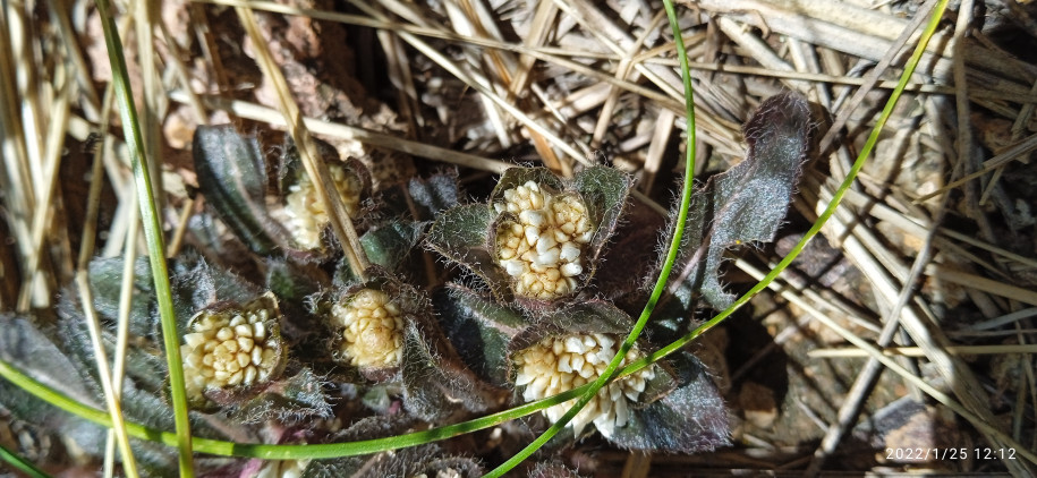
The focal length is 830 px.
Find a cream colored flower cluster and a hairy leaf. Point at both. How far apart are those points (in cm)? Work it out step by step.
Cream colored flower cluster: pixel (578, 372), depth ≈ 10.5 cm
Hairy leaf: pixel (745, 197), depth ≈ 11.0 cm
Difference in the image plane ≈ 3.2 cm
Depth difference = 11.0 − 10.5 = 0.5 cm
Straight-line distance = √(difference in the image plane² + depth difference²) = √(3.2² + 0.5²) = 3.2 cm
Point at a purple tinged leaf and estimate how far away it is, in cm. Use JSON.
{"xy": [235, 182], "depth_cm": 11.7}
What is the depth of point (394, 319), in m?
0.104
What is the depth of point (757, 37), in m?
0.119
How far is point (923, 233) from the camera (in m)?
0.115
